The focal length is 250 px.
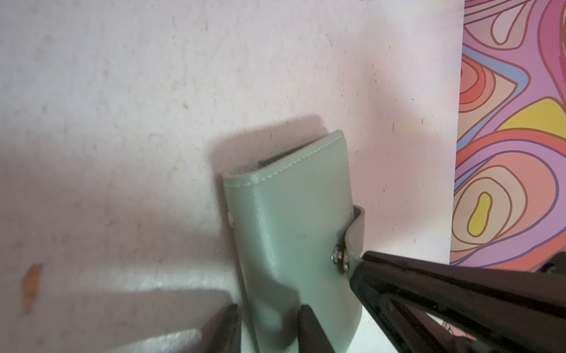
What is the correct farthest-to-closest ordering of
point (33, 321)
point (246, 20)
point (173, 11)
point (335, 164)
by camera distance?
1. point (335, 164)
2. point (246, 20)
3. point (173, 11)
4. point (33, 321)

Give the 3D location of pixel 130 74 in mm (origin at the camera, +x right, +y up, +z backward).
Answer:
(-40, 25, -64)

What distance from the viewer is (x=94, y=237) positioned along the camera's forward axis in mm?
60

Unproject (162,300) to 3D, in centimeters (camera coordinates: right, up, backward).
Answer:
(-3.7, -3.5, -7.4)

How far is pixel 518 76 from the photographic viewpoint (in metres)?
0.57

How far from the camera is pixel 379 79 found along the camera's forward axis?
0.664ft

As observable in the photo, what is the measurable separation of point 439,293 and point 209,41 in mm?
117

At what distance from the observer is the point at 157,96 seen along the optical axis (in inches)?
2.76

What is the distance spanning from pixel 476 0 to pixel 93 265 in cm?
85.0

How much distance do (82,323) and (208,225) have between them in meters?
0.04

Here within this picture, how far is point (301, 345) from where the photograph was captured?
0.08 m

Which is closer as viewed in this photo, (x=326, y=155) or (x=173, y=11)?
(x=173, y=11)

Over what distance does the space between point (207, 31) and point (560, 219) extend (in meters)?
0.71

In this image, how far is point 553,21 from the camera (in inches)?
21.35

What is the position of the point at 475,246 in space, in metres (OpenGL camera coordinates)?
(0.427, -0.147, -0.591)

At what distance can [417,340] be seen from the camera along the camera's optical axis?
0.11 metres

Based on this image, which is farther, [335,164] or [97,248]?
[335,164]

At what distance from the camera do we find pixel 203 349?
8.6cm

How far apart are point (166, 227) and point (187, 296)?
0.02m

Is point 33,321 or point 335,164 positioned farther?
point 335,164

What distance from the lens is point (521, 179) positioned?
55.3 centimetres

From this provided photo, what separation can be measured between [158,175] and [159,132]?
12mm

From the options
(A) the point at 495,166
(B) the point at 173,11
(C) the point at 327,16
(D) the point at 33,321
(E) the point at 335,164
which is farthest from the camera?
(A) the point at 495,166
